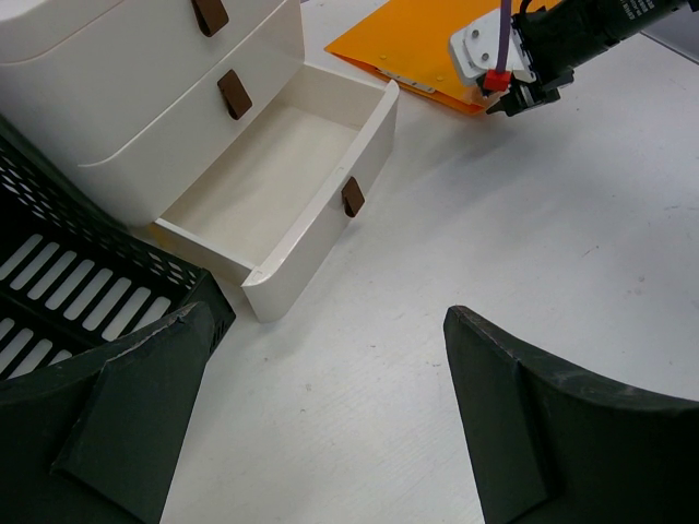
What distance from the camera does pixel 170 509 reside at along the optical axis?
320 mm

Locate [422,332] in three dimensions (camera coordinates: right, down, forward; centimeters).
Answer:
(7.2, 5.9, 38.5)

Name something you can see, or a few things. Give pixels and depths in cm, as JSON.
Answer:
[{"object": "open drawer", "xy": [273, 180], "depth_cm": 47.5}, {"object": "folder", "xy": [415, 38], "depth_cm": 58.2}, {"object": "rack", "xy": [66, 284], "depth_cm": 41.3}]

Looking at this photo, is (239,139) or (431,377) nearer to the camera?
(431,377)

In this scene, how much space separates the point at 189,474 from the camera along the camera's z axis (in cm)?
33.2

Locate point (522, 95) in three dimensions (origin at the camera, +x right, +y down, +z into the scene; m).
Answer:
(0.165, -0.155, 0.387)

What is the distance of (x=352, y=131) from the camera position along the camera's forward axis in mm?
510

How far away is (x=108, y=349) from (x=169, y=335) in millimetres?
19

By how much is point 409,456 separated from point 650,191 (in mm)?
382

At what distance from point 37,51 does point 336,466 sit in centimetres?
33.2

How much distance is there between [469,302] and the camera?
1.306 feet

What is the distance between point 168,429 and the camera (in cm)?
11.7

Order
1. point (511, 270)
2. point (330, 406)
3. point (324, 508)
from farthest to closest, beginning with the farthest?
point (511, 270)
point (330, 406)
point (324, 508)

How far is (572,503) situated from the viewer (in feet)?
0.231

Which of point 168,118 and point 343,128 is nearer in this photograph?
point 168,118

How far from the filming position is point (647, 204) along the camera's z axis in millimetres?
448

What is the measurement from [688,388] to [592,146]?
27.6 cm

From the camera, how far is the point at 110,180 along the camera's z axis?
31.0cm
